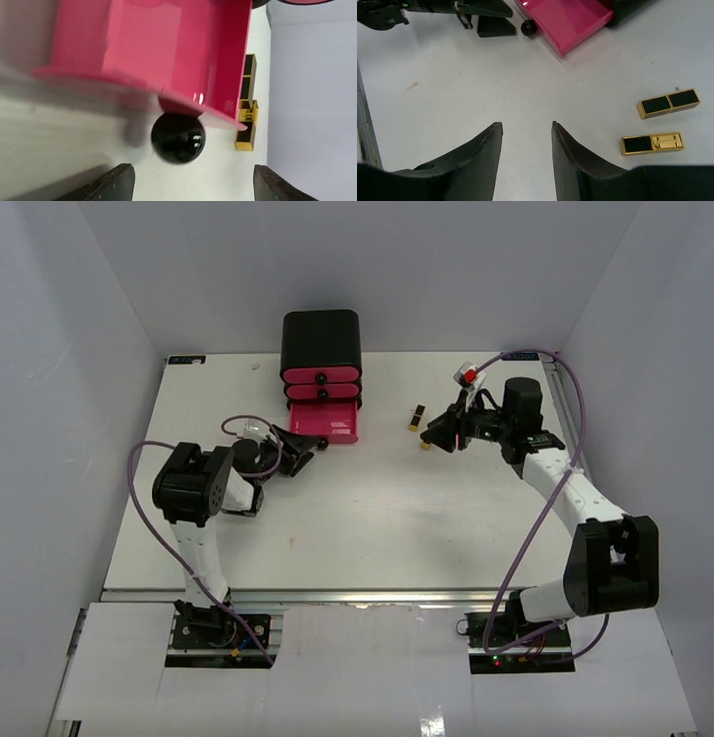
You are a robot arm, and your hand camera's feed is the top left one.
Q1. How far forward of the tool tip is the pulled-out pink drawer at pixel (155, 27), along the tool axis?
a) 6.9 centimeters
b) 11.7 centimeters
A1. a

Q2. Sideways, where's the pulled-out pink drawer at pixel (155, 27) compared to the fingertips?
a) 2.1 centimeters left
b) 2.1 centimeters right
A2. a

